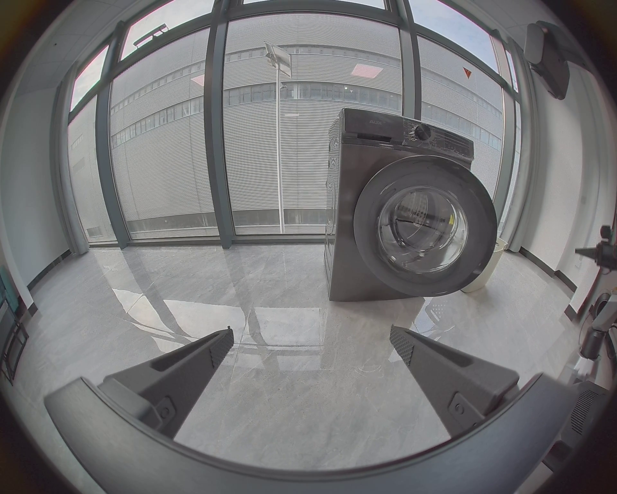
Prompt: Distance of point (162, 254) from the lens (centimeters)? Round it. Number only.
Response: 122

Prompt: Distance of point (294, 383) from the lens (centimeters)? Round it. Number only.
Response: 47

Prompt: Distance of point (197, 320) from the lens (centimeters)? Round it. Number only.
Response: 68

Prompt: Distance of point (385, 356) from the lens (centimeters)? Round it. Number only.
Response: 55

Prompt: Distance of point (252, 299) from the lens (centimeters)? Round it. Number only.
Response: 83

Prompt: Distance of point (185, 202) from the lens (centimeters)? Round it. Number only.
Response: 125

